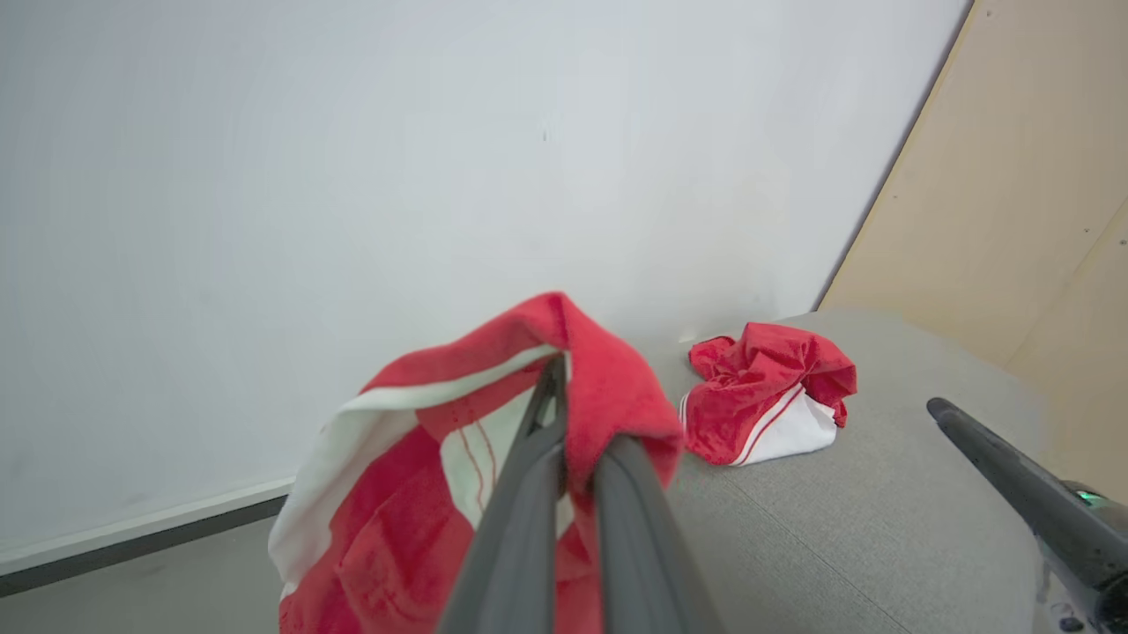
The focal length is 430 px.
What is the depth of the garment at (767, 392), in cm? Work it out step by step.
Actual span ~ 16.0 cm
Edges: (753, 323), (781, 456)
Span in the image = sqrt((781 - 753)**2 + (456 - 323)**2) = 136 px
Distance from the camera = focal length * actual span / span in the image = 430 * 16.0 / 136 = 50.6 cm
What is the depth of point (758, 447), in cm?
49.5
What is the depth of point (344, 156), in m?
0.475
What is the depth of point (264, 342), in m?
0.522
